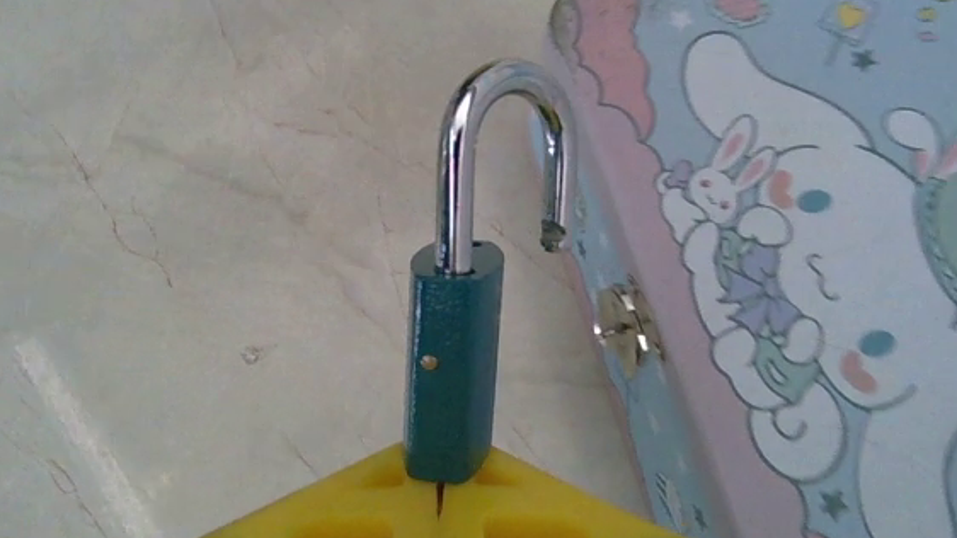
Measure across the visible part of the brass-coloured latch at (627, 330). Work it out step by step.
Actual size ≈ 2.2 cm
Opposite edges: (606, 288), (644, 364)
Size in pixels = √((644 − 606)² + (364 − 288)²) = 85 px
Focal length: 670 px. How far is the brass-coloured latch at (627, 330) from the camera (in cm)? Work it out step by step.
Depth = focal length × actual size / size in pixels = 670 × 2.2 / 85 = 17.3 cm
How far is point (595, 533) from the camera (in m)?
0.07
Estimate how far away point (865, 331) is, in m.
0.15
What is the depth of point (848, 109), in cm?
16.2
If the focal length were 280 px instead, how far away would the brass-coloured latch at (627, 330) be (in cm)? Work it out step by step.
Depth = focal length × actual size / size in pixels = 280 × 2.2 / 85 = 7.2 cm
